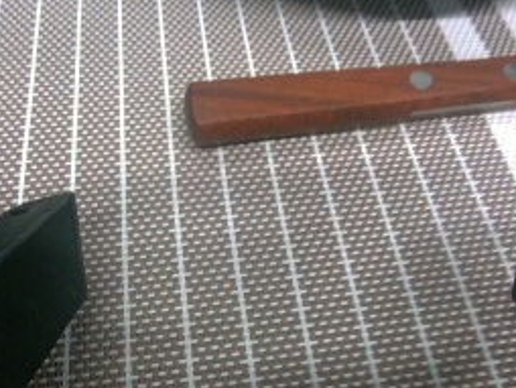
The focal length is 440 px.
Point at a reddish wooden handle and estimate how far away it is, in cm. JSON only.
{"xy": [240, 110], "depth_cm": 11.1}
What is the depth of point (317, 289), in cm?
10.1
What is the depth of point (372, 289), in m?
0.102
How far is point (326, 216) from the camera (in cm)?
11.0
